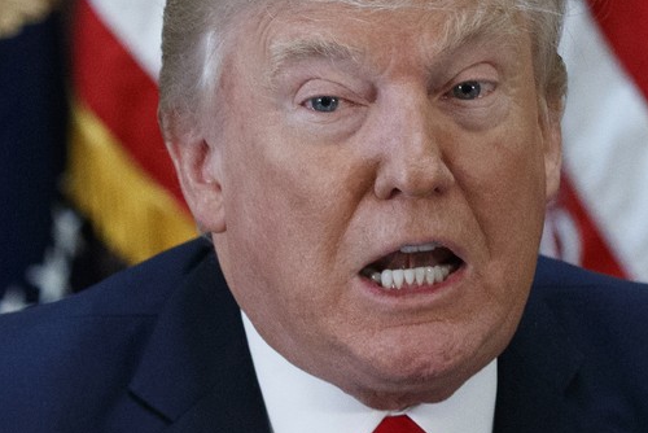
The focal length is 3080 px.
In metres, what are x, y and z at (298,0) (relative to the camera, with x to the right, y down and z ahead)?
(-0.02, -0.21, 2.94)

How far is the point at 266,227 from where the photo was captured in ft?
10.0

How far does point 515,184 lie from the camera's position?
9.96ft

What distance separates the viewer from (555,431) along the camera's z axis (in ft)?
11.5

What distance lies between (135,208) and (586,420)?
6.86 ft

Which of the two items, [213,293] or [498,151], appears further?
[213,293]

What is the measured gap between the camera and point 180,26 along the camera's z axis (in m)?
3.23

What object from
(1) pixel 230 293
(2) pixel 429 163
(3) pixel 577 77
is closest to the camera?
(2) pixel 429 163

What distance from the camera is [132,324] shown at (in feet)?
11.9

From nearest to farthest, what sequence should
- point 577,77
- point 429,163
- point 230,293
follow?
point 429,163, point 230,293, point 577,77

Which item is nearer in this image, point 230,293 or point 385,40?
point 385,40

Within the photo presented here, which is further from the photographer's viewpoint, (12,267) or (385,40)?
(12,267)

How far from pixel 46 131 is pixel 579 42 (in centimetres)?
100

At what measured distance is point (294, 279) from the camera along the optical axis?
301cm

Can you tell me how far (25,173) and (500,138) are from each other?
8.91 feet

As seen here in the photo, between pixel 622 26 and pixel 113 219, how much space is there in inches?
38.8

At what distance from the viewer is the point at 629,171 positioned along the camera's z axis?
5599 millimetres

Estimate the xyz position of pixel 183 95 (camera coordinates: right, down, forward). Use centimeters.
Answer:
(-15, -13, 329)

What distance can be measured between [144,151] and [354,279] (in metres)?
2.65

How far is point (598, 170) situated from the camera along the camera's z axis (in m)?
5.61

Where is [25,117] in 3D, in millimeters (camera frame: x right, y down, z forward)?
(-547, -181, 5638)

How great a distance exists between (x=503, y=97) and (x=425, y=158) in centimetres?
22

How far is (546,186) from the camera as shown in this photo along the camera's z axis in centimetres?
323
